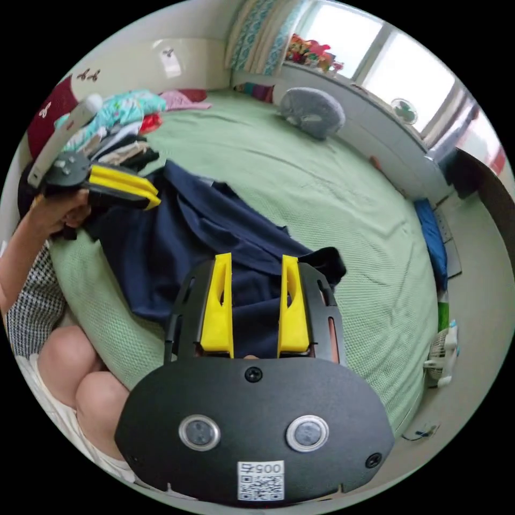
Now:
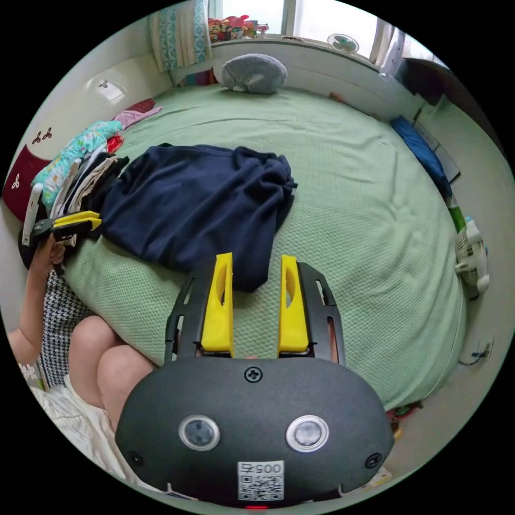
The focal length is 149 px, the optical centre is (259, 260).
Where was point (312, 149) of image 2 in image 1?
[347, 234]
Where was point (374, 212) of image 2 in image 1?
[378, 317]
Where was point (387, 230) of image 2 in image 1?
[381, 335]
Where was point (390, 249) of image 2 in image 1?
[378, 352]
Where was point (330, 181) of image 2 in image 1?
[354, 279]
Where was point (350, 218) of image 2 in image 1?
[358, 324]
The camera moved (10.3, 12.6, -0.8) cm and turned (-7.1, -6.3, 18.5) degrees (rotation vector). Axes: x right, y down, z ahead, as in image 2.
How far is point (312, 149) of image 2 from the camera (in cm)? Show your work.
In image 1: (347, 234)
Lens distortion: too large to triangulate
Depth ~ 37.6 cm
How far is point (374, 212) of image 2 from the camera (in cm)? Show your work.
In image 1: (378, 317)
Lens distortion: too large to triangulate
Depth ~ 30.2 cm
